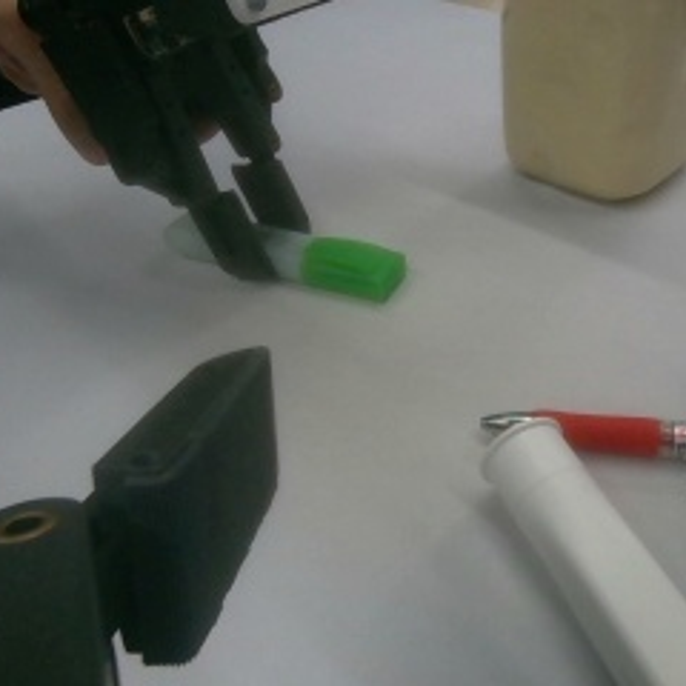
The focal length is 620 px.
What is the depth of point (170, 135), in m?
0.226
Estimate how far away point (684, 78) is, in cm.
26.5
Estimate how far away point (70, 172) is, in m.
0.373
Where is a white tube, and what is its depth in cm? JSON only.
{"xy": [658, 647], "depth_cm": 13.6}
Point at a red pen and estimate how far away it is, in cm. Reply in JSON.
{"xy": [635, 435], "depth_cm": 18.9}
